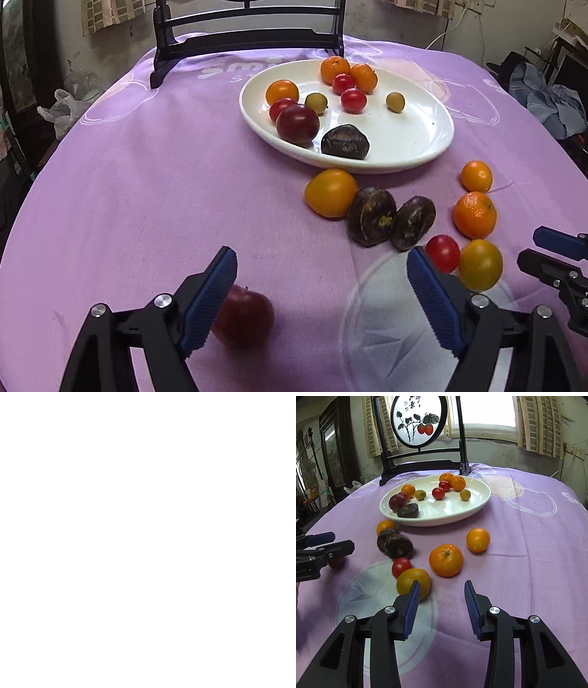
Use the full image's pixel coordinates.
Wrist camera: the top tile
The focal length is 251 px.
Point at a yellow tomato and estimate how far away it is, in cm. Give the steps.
Pixel: (331, 193)
Opposite edges: (319, 215), (340, 169)
Size in pixels = sqrt((340 - 319)**2 + (215 - 169)**2) = 51 px
True size ~ 3.8 cm
Depth = focal length * true size / size in pixels = 251 * 3.8 / 51 = 18.7 cm
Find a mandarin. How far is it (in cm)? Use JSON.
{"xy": [474, 215], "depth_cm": 18.2}
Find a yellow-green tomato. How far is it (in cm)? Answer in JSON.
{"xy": [480, 264], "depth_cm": 14.6}
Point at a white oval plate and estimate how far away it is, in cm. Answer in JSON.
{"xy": [422, 136], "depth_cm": 27.9}
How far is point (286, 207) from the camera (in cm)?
20.3
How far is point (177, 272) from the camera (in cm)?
15.1
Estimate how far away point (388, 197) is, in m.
0.175
